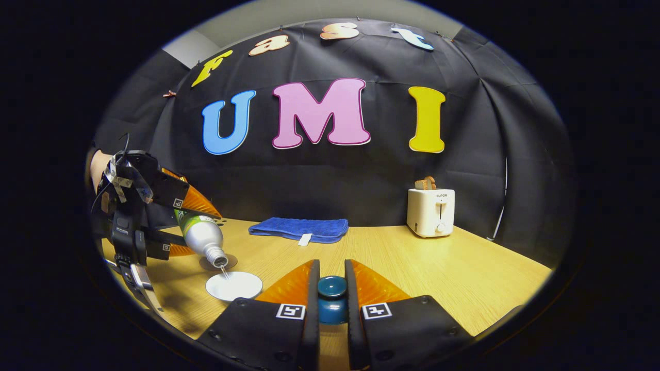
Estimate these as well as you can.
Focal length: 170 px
Q1. Seen from the camera, which is farther off, pixel (189, 171) or pixel (365, 236)?
A1. pixel (189, 171)

Q2. What's the distance from my viewpoint to pixel (234, 181)? A rough figure will do.
A2. about 29in

Q3. Please tell me the depth of pixel (403, 173) as seen from the camera. A rough figure will do.
A3. about 24in

Q4. Along the viewing direction, how far away is pixel (249, 176)? A rough figure will do.
A4. about 28in

Q5. What depth does the camera see pixel (372, 140) at? A rough figure will do.
A5. about 24in

Q6. How far does pixel (442, 176) lie from the point of view of this shot? A rough figure will do.
A6. about 22in

Q7. Please compute the straight-line distance between pixel (234, 181) and pixel (403, 173). A rough figure will do.
A7. about 31in

